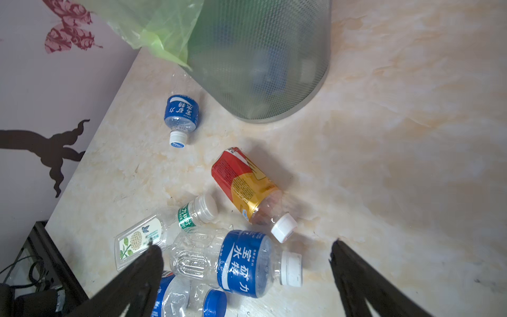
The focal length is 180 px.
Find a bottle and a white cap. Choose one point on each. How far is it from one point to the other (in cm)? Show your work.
Bottle: pixel (256, 196), depth ≈ 21.4 cm
White cap: pixel (282, 230), depth ≈ 20.2 cm
Gap in the image plane ≈ 4.5 cm
Depth gap = 21.4 - 20.2 = 1.2 cm
Distance = √(gap in the image plane² + depth gap²) = √(4.5² + 1.2²) = 4.7 cm
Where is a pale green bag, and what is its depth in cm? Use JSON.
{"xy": [155, 24], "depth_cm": 14.2}
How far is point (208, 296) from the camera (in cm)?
22.1
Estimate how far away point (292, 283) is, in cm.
18.6
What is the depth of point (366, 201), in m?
0.213
